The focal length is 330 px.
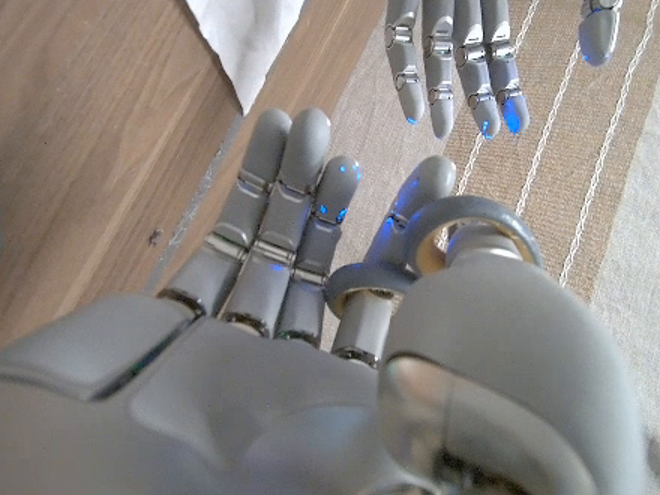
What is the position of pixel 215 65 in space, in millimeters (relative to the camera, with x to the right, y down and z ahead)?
(-91, -135, 279)

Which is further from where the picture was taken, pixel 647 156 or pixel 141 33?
pixel 647 156

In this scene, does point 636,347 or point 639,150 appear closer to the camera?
point 636,347

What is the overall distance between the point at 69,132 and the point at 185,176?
0.11 metres

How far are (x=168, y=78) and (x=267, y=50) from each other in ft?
0.42

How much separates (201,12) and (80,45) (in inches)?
3.39

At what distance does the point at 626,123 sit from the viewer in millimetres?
601

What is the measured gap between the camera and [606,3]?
0.610ft

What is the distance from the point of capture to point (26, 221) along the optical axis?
0.19m

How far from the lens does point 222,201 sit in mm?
380

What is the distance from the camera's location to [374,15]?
64.6 cm

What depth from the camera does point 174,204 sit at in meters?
0.30

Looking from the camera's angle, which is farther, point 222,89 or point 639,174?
point 639,174

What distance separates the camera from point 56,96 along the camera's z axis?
17.8 centimetres

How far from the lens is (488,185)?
594 mm

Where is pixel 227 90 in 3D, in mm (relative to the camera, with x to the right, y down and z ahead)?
(-90, -128, 307)

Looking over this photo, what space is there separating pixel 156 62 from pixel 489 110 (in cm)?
22.9
